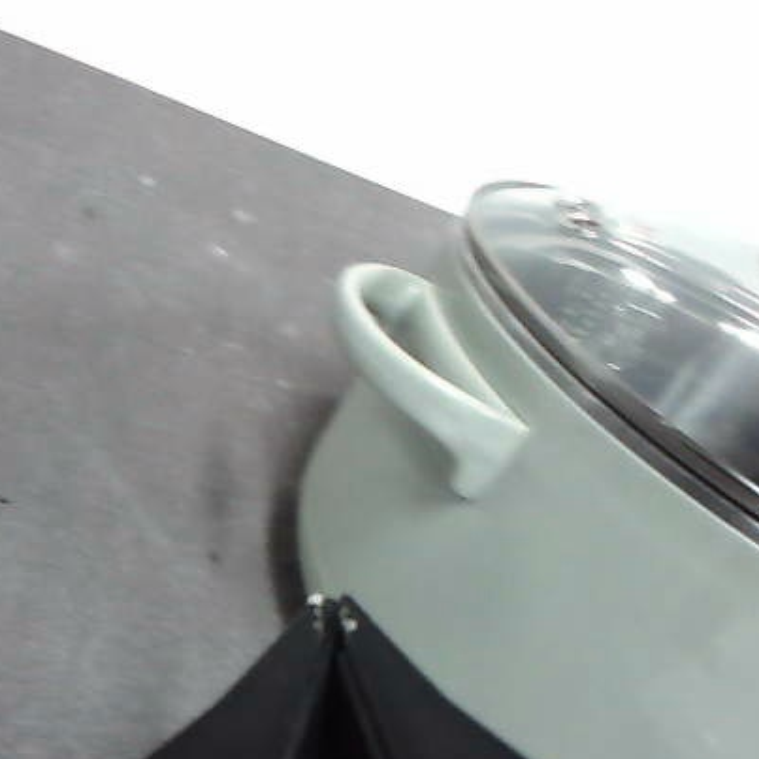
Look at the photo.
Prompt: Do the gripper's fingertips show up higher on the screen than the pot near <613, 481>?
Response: no

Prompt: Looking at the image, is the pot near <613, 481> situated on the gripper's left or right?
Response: right

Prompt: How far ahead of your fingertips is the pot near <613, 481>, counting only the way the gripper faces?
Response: roughly 0.060 metres

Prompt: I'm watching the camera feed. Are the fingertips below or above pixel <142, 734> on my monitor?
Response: above

